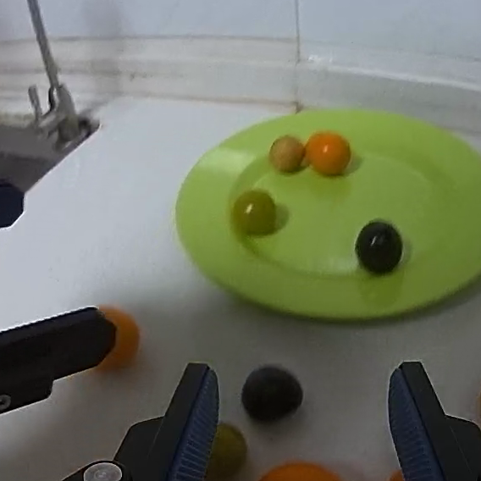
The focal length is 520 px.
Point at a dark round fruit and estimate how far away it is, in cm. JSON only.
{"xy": [269, 396], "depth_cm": 22.5}
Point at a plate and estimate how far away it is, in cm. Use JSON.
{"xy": [415, 175], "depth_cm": 37.3}
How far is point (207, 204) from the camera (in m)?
0.343
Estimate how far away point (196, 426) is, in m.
0.098
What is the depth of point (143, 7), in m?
0.471
